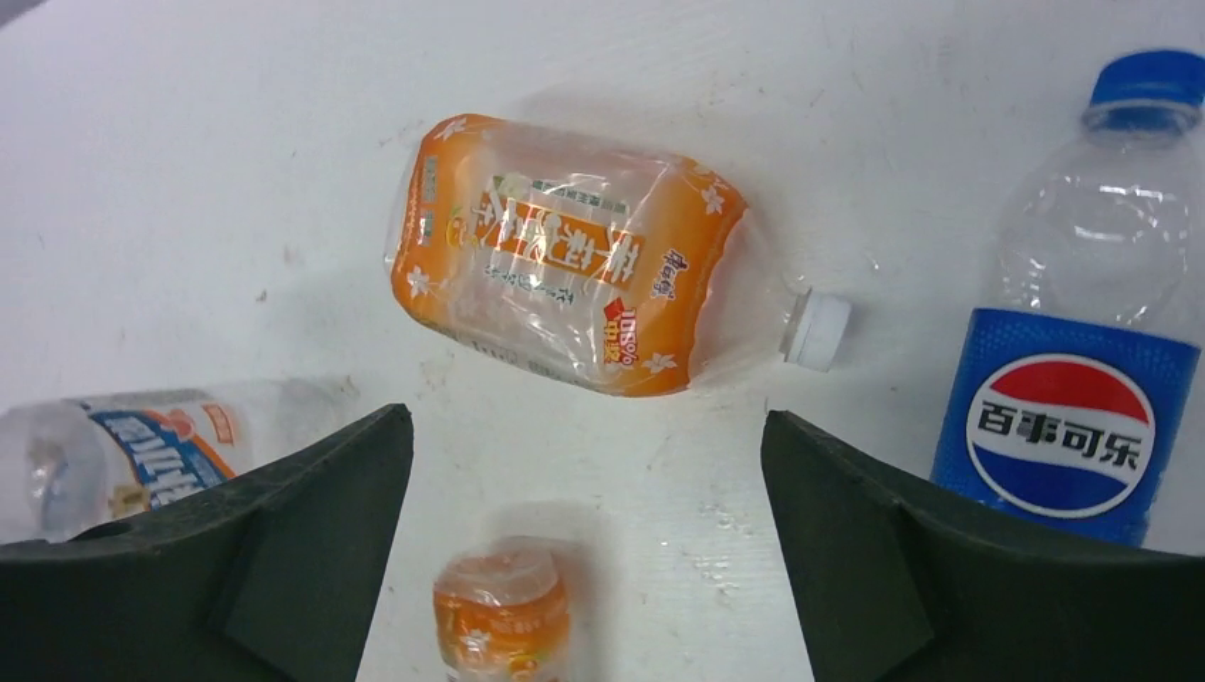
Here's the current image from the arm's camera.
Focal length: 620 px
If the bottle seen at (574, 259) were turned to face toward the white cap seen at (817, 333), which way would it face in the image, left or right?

right

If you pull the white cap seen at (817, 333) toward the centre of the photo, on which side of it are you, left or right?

left

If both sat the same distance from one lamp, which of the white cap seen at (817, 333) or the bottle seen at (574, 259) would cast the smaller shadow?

the white cap

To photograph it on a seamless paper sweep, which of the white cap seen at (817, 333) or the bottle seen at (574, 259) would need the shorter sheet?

the white cap

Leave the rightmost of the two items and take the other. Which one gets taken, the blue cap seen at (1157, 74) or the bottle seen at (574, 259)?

the bottle

